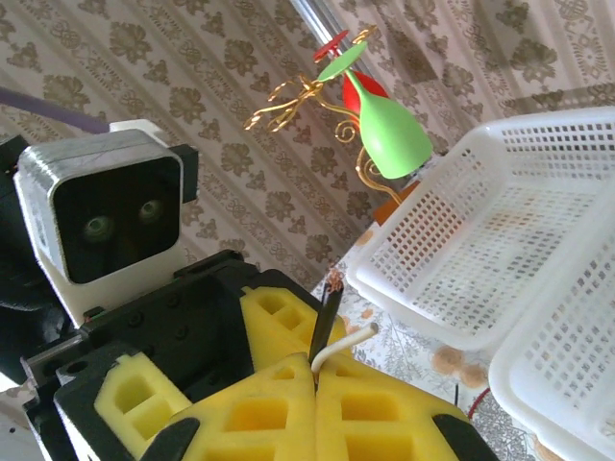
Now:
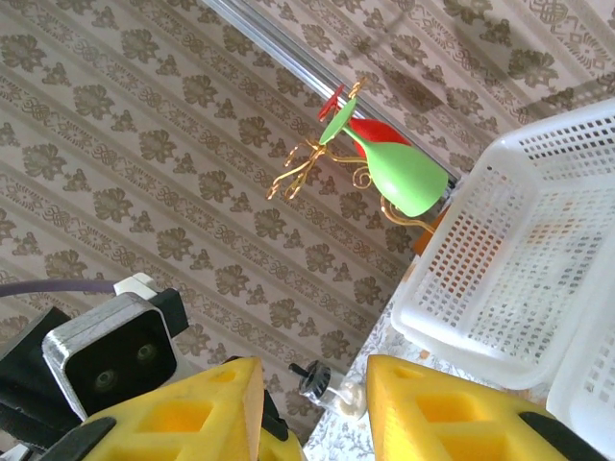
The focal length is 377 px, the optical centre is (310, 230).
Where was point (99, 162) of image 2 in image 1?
[57, 42]
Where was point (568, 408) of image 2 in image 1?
[508, 371]
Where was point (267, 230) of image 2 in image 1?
[233, 165]
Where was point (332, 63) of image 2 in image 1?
[337, 6]
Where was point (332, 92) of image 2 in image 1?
[329, 38]
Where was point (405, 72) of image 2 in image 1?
[410, 35]
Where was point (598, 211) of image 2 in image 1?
[555, 211]
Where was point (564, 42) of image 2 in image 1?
[572, 42]
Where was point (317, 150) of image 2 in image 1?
[308, 90]
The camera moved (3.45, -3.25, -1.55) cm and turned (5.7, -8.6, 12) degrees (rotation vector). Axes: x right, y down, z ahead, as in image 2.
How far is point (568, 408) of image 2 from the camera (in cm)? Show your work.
Match in image 1: (508, 371)
Lens distortion: small
With the camera's turn undone = (508, 371) rotated by (-5.7, 8.6, -12) degrees = (631, 375)
Parallax in x = 631 - 568 = 63 px
Pixels from centre = 631 - 310 = 321 px
Depth = (focal length * move right - pixels from centre * move ahead) / parallax = (377 * 3.45 - 321 * (-1.55)) / 63 = (1300.65 - (-497.55)) / 63 = 1798.2 / 63 = 28.5 cm
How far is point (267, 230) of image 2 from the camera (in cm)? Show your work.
Match in image 1: (233, 165)
Lens distortion: small
With the camera's turn undone = (233, 165) rotated by (-5.7, 8.6, -12) degrees = (283, 215)
Parallax in x = 283 - 267 = 16 px
Pixels from centre = 283 - 310 = -27 px
Depth = (focal length * move right - pixels from centre * move ahead) / parallax = (377 * 3.45 - (-27) * (-1.55)) / 16 = (1300.65 - 41.85) / 16 = 1258.8 / 16 = 78.7 cm
